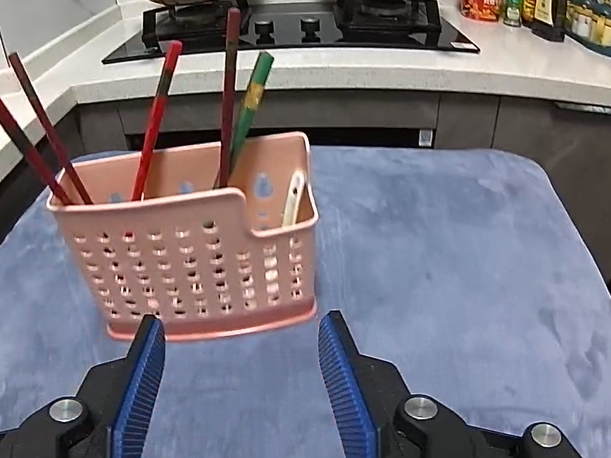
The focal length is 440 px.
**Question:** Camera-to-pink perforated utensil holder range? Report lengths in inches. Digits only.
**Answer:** 12.1

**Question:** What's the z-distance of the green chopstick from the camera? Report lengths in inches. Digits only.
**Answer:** 11.3

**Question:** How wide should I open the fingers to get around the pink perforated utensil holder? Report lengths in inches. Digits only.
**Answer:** 7.0

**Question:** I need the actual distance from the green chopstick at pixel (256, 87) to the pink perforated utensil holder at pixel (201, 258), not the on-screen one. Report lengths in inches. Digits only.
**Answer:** 4.9

